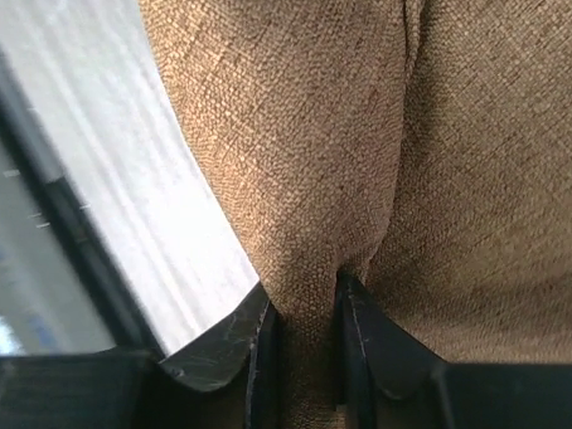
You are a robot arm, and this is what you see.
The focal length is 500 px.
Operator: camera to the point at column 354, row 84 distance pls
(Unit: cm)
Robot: 10.2 centimetres
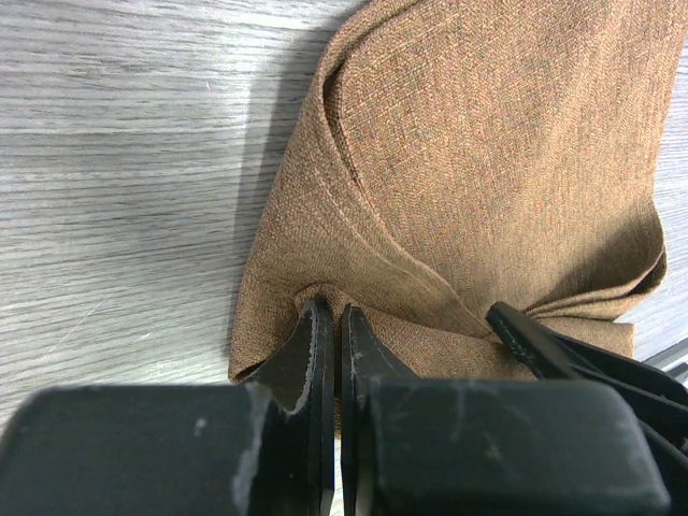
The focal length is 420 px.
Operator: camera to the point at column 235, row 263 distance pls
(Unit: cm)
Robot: 13.2 centimetres
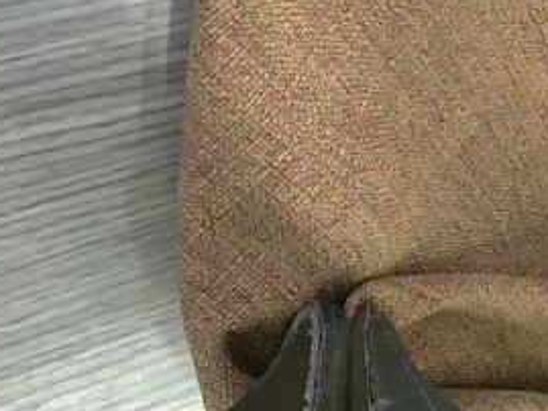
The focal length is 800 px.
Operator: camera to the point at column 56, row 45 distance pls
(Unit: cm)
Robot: 12.9 centimetres
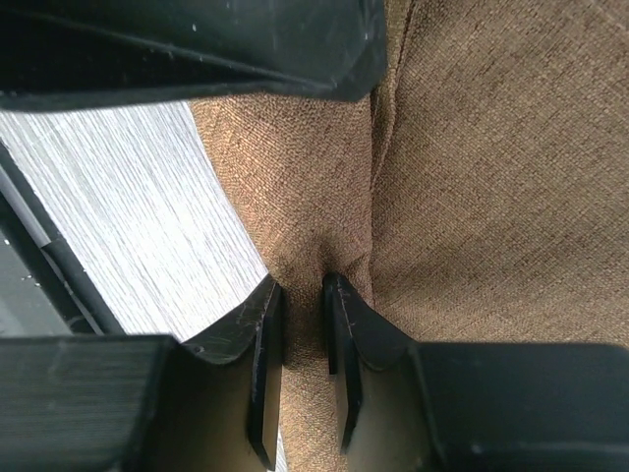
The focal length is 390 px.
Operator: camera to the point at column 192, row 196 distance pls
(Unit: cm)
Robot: 16.4 centimetres
